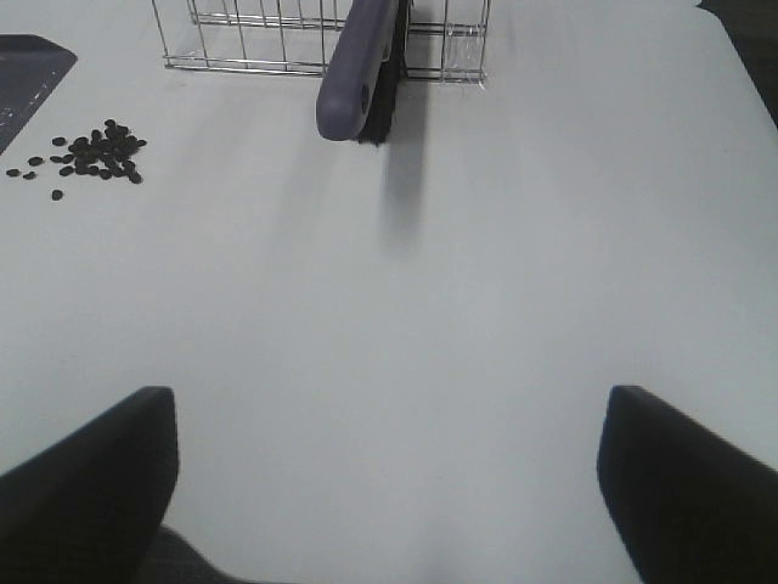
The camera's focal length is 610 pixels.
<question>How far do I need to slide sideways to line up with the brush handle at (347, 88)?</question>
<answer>1.9 centimeters to the left.</answer>
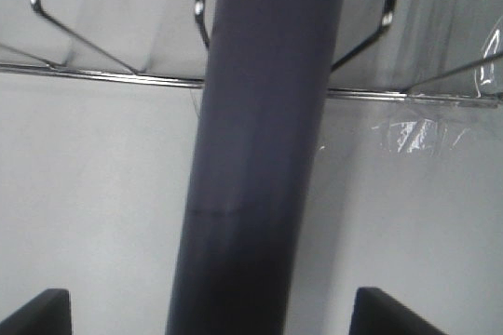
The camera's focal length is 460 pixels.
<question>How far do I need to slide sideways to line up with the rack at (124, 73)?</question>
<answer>3.6 centimeters to the left.</answer>
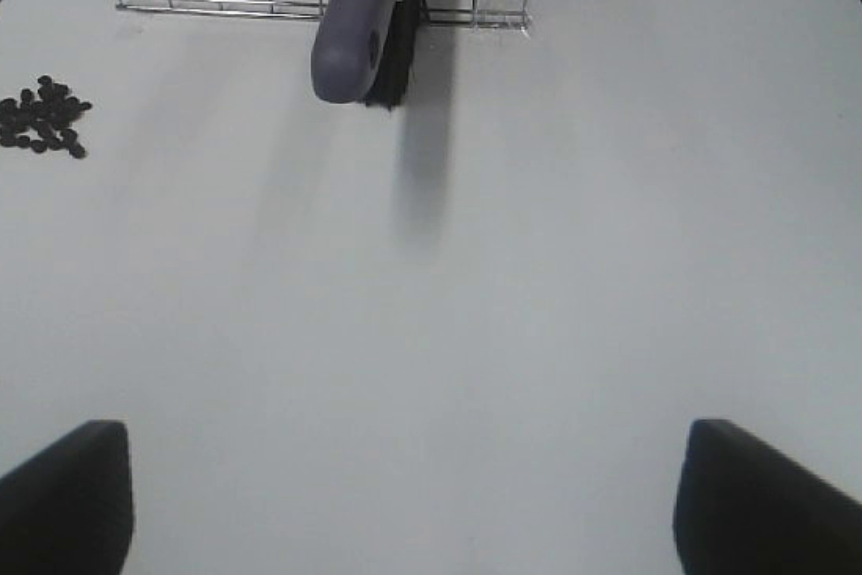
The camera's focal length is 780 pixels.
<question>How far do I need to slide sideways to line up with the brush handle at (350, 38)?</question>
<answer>1.9 centimeters to the left.</answer>
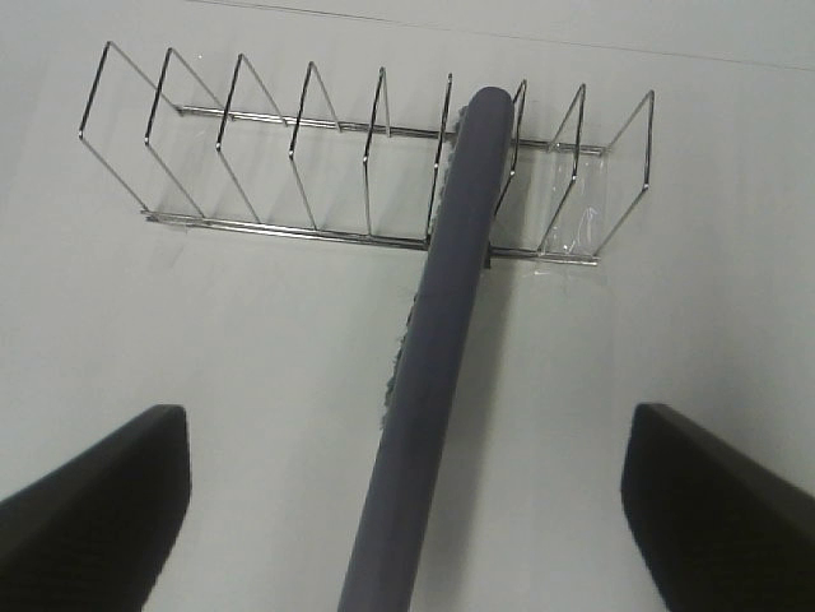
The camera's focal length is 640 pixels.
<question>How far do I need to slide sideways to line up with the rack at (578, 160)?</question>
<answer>12.3 centimeters to the right.</answer>
